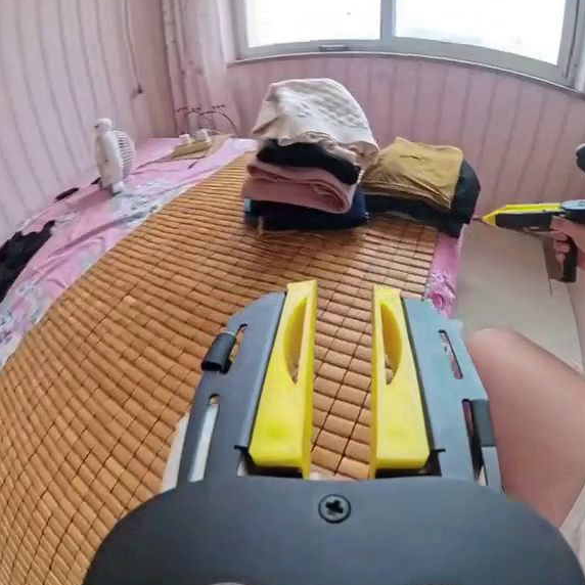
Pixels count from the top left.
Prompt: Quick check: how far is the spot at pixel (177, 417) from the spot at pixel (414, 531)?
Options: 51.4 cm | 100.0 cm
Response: 51.4 cm

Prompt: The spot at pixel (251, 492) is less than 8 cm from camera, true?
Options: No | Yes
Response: Yes

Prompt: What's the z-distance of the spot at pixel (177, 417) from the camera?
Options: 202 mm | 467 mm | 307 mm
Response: 467 mm

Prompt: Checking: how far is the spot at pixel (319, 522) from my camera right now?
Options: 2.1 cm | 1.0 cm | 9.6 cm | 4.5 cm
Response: 4.5 cm

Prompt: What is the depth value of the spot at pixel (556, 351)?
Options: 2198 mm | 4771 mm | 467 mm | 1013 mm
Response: 1013 mm

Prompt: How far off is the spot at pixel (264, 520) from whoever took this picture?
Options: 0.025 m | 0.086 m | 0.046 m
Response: 0.046 m

